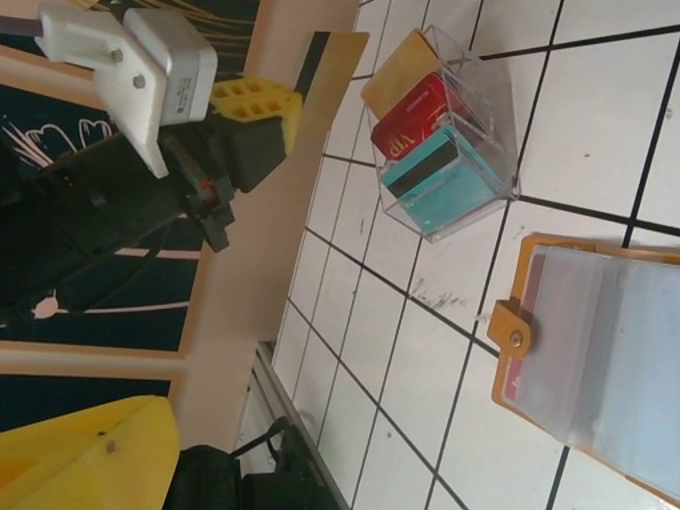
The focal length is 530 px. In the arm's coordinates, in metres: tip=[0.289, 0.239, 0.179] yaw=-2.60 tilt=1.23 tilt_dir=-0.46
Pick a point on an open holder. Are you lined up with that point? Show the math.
Open holder: pixel (648, 356)
Where the gripper would land if it went straight down: right of the image
Offset right in the image ≈ -0.061 m
Offset up in the image ≈ 0.039 m
Image right, in the arm's axes = (cos(yaw), sin(yaw)) = (cos(-2.60), sin(-2.60)) = (-0.857, -0.516)
Image up, in the arm's axes = (-sin(yaw), cos(yaw)) = (0.516, -0.857)
Move = offset right × image right + offset up × image up = -0.061 × (-0.857, -0.516) + 0.039 × (0.516, -0.857) = (0.072, -0.002) m
Goal = tip + move = (0.289, 0.239) + (0.072, -0.002) = (0.361, 0.237) m
Length of the move = √(0.072² + (-0.002)²) = 0.072 m
Lined up (within 0.02 m)? 0.072 ≥ 0.02, so no
